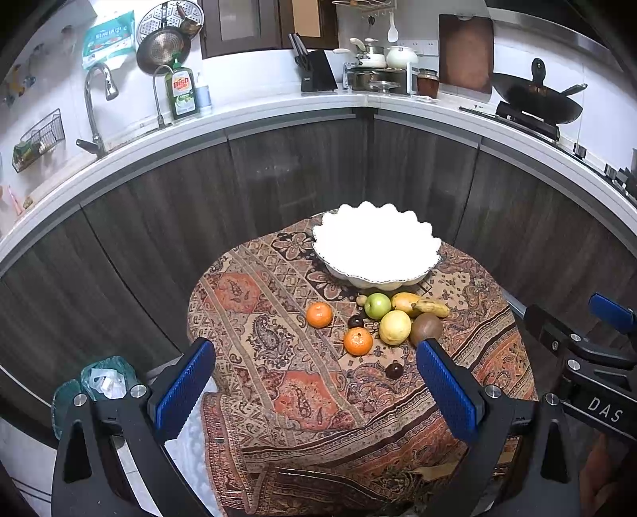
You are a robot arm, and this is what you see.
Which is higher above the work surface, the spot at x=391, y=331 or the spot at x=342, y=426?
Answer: the spot at x=391, y=331
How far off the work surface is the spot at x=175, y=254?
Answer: 1.7 cm
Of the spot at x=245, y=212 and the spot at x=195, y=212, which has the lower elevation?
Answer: the spot at x=245, y=212
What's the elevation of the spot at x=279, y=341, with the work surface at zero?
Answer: 0.0 cm
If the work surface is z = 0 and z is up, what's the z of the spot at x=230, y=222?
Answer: 3.9 cm
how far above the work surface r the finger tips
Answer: 25.6 cm
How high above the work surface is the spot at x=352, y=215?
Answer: 4.6 cm
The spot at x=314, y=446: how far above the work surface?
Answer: 0.0 cm
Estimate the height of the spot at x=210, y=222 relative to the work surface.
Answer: 6.4 cm
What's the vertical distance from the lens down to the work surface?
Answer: 37.1 cm
